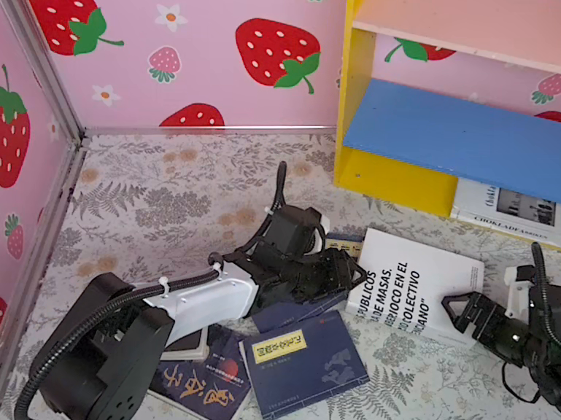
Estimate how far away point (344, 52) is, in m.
0.88
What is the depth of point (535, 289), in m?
0.74
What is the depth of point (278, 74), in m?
1.17
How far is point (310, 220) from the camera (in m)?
0.75
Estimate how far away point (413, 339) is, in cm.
92.2
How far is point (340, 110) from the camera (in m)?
0.97
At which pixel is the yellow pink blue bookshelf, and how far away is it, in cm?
(407, 141), 103.8 cm
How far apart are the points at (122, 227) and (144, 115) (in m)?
0.30
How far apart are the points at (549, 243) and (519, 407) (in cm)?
32.5
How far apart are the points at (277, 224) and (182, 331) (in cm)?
21.6
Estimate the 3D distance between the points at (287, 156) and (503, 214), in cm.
47.1
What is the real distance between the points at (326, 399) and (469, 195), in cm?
48.4
